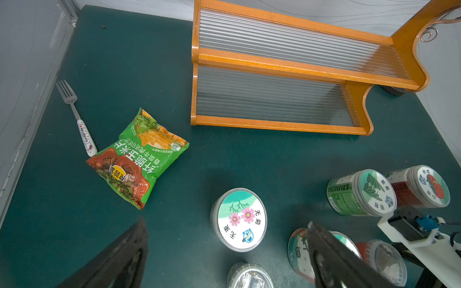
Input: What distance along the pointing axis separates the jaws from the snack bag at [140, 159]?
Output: Still 17.9 centimetres.
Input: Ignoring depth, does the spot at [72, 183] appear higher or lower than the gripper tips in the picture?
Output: The spot at [72, 183] is higher in the picture.
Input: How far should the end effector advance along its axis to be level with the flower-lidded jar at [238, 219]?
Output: Looks like 10.3 centimetres.
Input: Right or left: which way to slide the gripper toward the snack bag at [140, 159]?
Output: I'm going with left.
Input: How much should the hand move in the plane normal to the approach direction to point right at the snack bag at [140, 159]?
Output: You'd move 15.6 centimetres to the left and 7.2 centimetres down.
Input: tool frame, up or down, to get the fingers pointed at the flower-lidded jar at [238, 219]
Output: It's down.
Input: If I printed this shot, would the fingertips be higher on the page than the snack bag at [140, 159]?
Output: No.
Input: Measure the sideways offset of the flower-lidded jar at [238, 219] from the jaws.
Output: Approximately 1.6 centimetres to the right.
